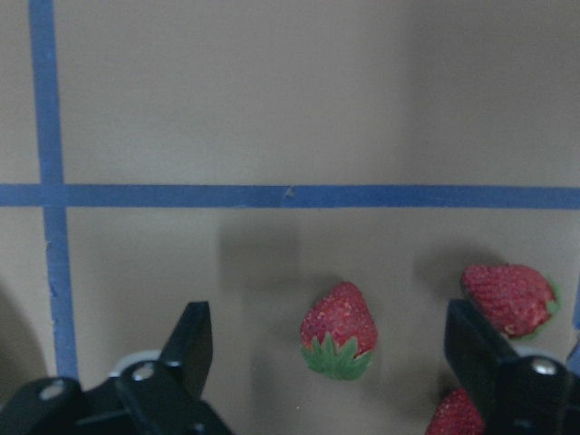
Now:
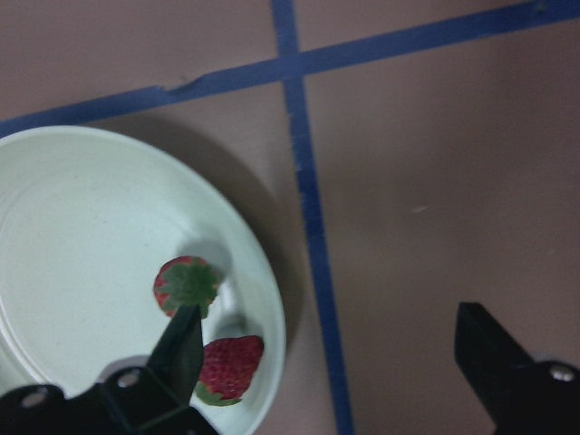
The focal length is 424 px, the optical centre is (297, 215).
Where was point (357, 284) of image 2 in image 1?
hidden
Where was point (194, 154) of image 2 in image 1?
out of view
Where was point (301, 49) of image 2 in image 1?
[67, 181]
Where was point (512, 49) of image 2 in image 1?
[269, 221]
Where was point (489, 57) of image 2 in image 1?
[248, 224]
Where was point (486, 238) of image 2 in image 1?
[237, 385]
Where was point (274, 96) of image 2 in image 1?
[31, 220]
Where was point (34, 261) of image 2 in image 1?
out of view
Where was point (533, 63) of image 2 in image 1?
[286, 237]
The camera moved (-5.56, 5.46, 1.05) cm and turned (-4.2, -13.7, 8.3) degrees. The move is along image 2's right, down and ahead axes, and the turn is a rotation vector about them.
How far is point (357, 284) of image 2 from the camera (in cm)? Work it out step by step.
Match in image 1: hidden, so can't triangulate
Depth by eye ≈ 21.2 cm
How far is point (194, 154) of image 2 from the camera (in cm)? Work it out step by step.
Match in image 1: out of view, so can't triangulate
Depth by eye ≈ 20.4 cm
